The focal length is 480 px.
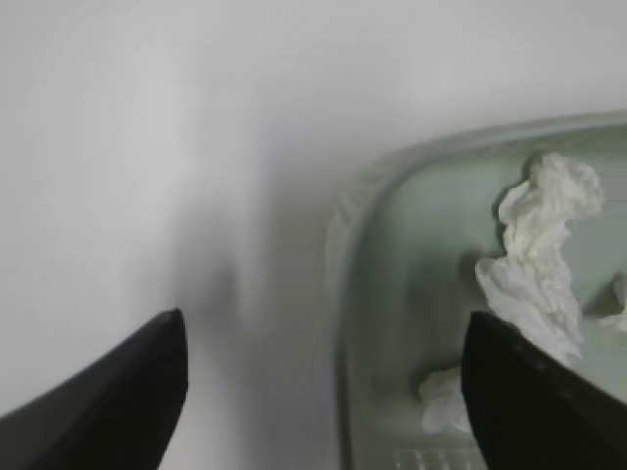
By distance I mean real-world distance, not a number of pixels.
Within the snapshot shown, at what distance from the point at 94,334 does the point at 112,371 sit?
117 mm

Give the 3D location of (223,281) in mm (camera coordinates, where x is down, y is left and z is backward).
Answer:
(24, 37, -191)

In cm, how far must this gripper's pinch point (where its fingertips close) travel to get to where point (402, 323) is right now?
7.5

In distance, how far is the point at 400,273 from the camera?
0.610 ft

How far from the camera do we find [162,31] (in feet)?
0.564

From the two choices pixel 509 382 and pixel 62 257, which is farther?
pixel 62 257

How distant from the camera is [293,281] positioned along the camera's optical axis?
0.192m

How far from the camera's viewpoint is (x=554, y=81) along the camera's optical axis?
0.603 feet

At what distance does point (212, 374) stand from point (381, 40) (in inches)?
5.77

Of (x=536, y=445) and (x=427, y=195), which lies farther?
(x=427, y=195)

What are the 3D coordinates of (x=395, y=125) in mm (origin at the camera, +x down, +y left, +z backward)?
(-36, -30, -183)

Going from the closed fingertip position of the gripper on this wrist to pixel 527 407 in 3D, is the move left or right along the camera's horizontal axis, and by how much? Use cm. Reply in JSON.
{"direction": "right", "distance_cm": 3.6}

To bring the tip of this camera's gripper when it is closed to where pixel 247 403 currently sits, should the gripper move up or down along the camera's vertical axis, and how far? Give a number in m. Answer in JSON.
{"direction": "down", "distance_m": 0.043}

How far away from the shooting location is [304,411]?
0.202 meters

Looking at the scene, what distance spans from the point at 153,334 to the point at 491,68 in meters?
0.151

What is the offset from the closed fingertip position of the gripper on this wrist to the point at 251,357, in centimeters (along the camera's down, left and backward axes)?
(2.3, 2.9, -7.7)

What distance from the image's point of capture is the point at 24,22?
0.168 meters

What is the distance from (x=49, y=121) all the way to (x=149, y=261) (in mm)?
62

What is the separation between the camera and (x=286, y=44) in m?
0.175

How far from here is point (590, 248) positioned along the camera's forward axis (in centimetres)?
18.0

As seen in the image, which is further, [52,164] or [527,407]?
[52,164]

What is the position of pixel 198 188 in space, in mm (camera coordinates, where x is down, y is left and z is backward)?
(-13, 45, -183)

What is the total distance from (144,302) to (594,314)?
17.3cm

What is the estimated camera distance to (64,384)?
0.084 meters

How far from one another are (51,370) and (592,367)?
0.694 ft
